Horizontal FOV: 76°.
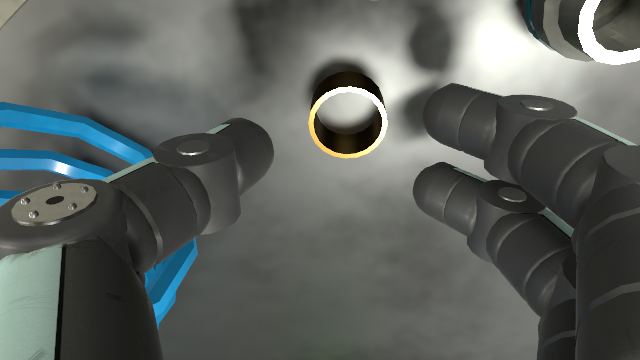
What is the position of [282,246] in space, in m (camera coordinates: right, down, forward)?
(-0.021, 0.037, 0.230)

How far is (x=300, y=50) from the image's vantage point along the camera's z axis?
0.557 feet

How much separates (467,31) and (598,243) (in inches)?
4.54

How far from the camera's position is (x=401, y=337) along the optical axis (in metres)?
0.270

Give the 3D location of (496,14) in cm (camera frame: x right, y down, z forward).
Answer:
(6.8, -6.4, 15.9)

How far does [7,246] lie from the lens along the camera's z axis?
0.269 ft

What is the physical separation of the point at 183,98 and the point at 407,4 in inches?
4.03

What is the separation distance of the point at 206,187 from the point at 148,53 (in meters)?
0.086

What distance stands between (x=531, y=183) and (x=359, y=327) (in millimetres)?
187

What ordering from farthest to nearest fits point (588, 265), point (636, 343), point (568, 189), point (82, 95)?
point (82, 95), point (568, 189), point (588, 265), point (636, 343)

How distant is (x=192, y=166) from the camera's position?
11.5cm

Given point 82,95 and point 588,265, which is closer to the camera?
point 588,265

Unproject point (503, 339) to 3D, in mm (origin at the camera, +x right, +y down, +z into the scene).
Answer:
(119, 103, 267)

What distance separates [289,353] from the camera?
28.5 cm

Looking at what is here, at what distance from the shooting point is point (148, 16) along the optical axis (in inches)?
6.49

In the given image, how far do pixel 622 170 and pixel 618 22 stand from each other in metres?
0.093

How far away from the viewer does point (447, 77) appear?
0.173 meters

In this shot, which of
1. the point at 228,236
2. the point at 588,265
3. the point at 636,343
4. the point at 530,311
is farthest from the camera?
the point at 530,311

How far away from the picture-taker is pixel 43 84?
0.183 meters

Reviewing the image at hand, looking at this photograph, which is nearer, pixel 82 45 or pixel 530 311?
pixel 82 45

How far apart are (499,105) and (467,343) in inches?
7.99

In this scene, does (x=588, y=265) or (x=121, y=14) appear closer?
(x=588, y=265)

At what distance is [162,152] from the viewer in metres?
0.122
